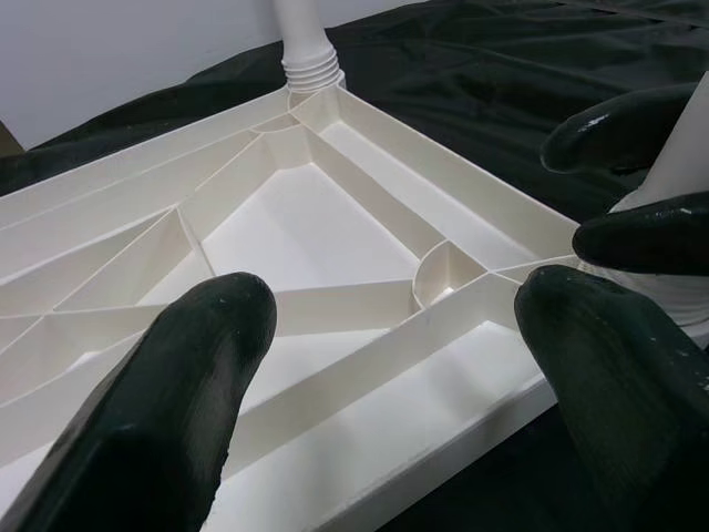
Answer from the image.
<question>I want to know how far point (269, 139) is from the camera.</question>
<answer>0.350m.</answer>
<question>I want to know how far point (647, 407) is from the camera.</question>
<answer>0.062m.</answer>
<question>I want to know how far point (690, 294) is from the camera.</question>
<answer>0.146m.</answer>
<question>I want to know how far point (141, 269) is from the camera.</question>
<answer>0.272m.</answer>
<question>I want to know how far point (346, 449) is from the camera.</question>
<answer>0.173m.</answer>
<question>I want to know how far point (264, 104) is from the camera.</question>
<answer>0.388m.</answer>
